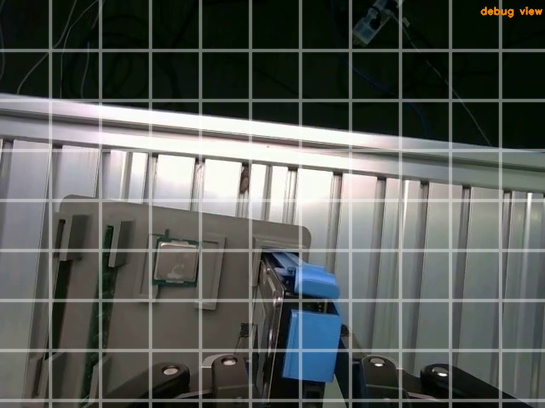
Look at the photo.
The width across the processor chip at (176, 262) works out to 3 cm.
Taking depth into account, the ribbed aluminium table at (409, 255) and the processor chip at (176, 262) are 20 cm apart.
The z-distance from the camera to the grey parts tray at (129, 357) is 27 cm.
